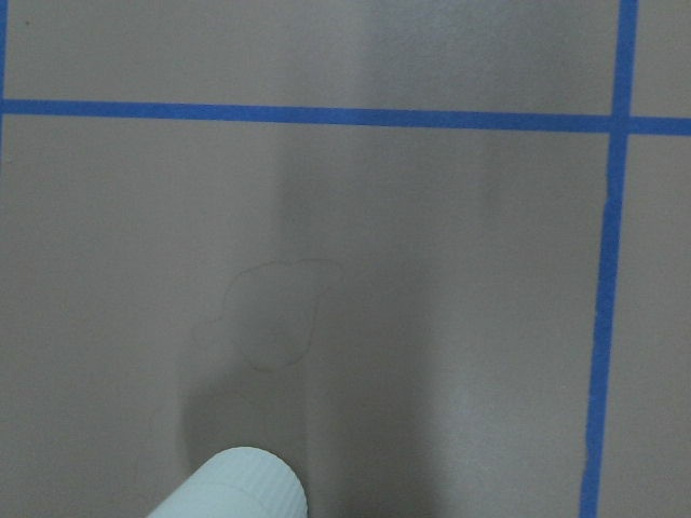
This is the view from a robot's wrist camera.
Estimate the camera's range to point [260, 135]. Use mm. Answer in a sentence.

Along the camera's viewing axis, point [260, 135] is 317 millimetres out.

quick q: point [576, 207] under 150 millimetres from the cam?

nope

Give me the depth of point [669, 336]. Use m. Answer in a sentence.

Seen from the camera, point [669, 336] lies at a depth of 0.285 metres.

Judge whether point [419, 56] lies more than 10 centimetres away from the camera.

yep

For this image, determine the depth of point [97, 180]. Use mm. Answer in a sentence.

From the viewpoint of this photo, point [97, 180] is 334 millimetres away.

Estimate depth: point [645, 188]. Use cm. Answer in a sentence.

The z-distance from the camera to point [645, 188] is 28.4 centimetres.

